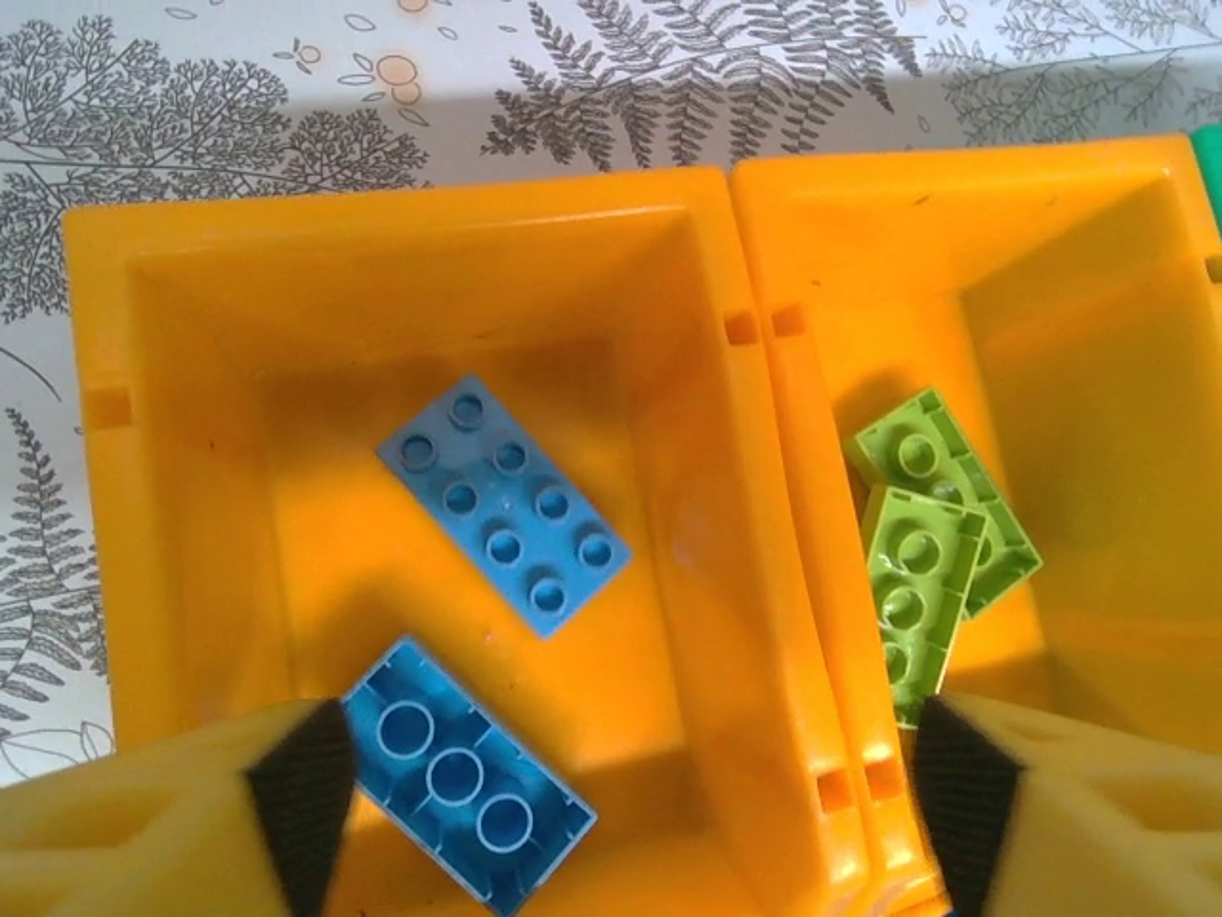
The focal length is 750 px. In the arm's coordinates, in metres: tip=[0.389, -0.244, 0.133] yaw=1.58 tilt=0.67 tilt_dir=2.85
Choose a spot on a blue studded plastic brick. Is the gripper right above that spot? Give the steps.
Blue studded plastic brick: at (451, 778)
Going straight down, the gripper lands at: (535, 663)
Gap right in the picture ≈ -0.022 m
Gap up in the picture ≈ -0.025 m
Picture right, in the arm's axes = (cos(yaw), sin(yaw)) = (cos(1.58), sin(1.58)) = (-0.009, 1.000)
Picture up, in the arm's axes = (-sin(yaw), cos(yaw)) = (-1.000, -0.009)
Move = gap right · picture right + gap up · picture up = -0.022 · (-0.009, 1.000) + (-0.025) · (-1.000, -0.009) = (0.025, -0.022) m
Target = tip + move = (0.389, -0.244) + (0.025, -0.022) = (0.414, -0.266) m
Distance to move = √(0.025² + (-0.022)²) = 0.033 m
Lined up (within 0.02 m)? 0.033 ≥ 0.02, so no
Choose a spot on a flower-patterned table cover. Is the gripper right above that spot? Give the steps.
Flower-patterned table cover: at (163, 100)
Going straight down, the gripper lands at: (535, 663)
Gap right in the picture ≈ -0.106 m
Gap up in the picture ≈ 0.154 m
Picture right, in the arm's axes = (cos(yaw), sin(yaw)) = (cos(1.58), sin(1.58)) = (-0.009, 1.000)
Picture up, in the arm's axes = (-sin(yaw), cos(yaw)) = (-1.000, -0.009)
Move = gap right · picture right + gap up · picture up = -0.106 · (-0.009, 1.000) + 0.154 · (-1.000, -0.009) = (-0.153, -0.107) m
Target = tip + move = (0.389, -0.244) + (-0.153, -0.107) = (0.236, -0.351) m
Distance to move = √((-0.153)² + (-0.107)²) = 0.187 m
Lined up (within 0.02 m)? 0.187 ≥ 0.02, so no
